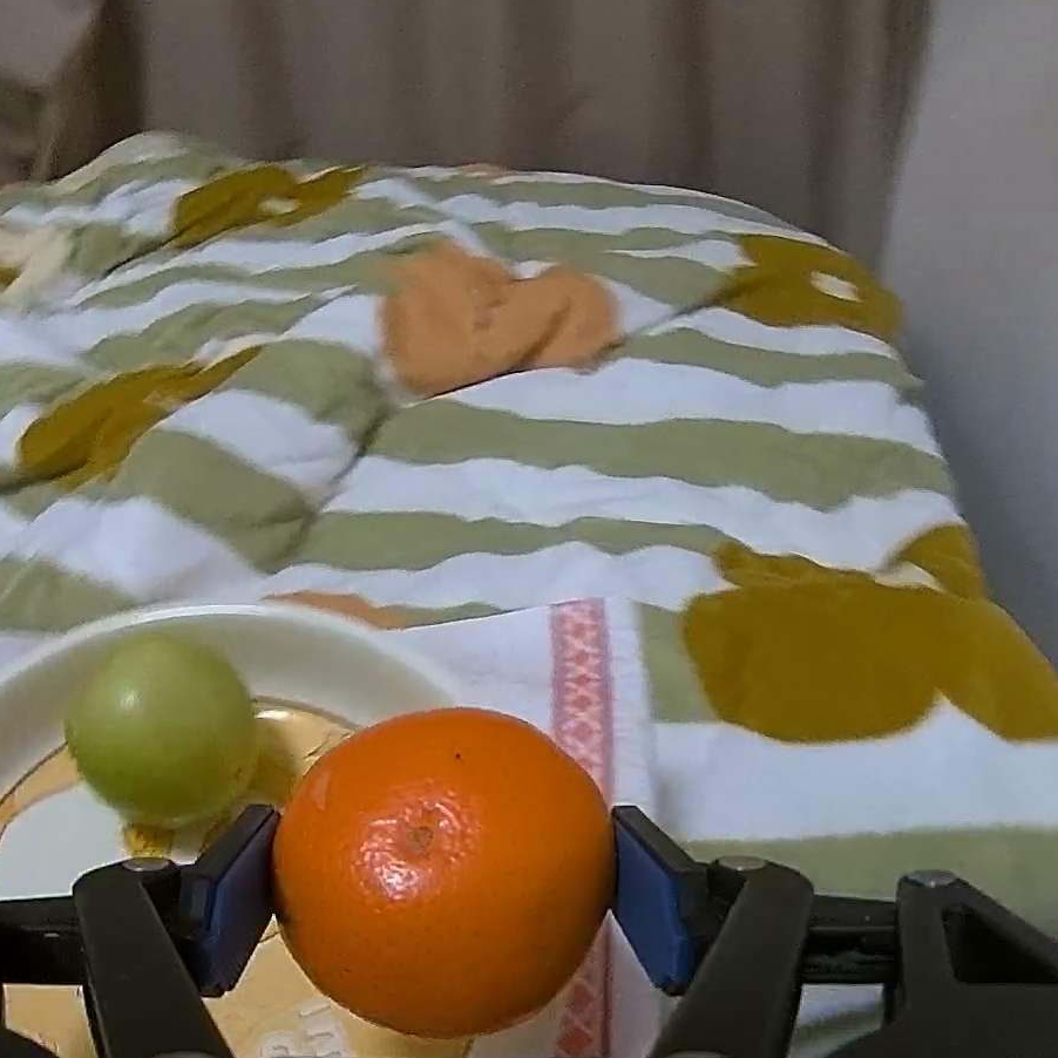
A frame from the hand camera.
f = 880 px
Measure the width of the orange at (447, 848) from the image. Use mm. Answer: ~48 mm
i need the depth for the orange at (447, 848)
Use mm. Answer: ~111 mm
